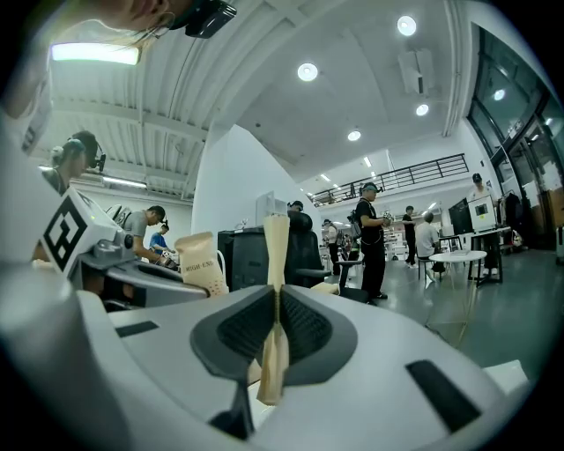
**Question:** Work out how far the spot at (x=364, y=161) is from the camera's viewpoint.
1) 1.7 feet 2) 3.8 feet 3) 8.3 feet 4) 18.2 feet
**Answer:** 4) 18.2 feet

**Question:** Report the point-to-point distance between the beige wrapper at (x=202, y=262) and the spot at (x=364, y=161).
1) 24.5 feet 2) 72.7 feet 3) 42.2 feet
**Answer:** 1) 24.5 feet

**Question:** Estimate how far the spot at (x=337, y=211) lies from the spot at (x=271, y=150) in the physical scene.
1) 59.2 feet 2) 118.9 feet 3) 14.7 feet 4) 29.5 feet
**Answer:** 3) 14.7 feet

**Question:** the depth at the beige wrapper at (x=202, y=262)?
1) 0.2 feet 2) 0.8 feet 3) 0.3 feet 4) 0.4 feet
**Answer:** 4) 0.4 feet

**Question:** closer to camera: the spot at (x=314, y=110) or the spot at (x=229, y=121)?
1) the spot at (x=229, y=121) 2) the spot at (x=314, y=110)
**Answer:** 1) the spot at (x=229, y=121)

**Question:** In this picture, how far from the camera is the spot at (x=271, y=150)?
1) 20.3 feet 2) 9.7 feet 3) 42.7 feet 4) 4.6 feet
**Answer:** 1) 20.3 feet

